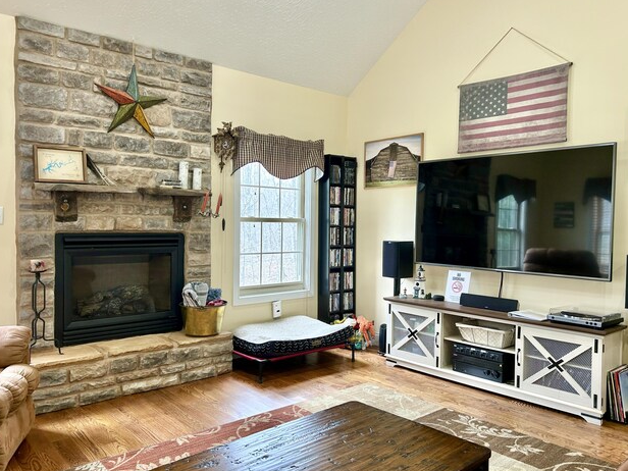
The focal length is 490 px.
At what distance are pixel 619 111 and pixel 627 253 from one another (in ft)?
3.24

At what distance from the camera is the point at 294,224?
200 inches

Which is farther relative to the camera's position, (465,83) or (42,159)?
(465,83)

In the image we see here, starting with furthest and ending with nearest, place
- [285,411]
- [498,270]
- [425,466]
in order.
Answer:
[498,270], [285,411], [425,466]

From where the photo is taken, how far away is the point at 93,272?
3768 mm

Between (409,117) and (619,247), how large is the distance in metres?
2.17

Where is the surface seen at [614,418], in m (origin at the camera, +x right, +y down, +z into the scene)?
(1.95, 1.19, 3.22)

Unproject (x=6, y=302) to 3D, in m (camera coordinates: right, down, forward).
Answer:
(-2.10, 0.46, 3.38)

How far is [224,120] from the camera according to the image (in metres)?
4.43

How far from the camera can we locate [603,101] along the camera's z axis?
11.6ft

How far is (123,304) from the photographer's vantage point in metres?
3.93

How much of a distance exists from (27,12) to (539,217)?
387 centimetres

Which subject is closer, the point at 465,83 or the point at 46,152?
the point at 46,152

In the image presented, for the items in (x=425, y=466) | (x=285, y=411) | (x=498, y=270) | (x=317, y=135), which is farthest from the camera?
(x=317, y=135)

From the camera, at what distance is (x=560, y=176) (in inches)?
139

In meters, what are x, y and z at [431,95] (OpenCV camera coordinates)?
(1.09, -1.30, 4.59)

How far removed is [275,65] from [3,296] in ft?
9.65

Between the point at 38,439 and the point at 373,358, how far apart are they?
111 inches

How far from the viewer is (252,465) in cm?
179

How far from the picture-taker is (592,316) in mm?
3217

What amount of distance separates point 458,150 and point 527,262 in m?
1.21

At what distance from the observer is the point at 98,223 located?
371 centimetres

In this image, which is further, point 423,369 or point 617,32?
point 423,369
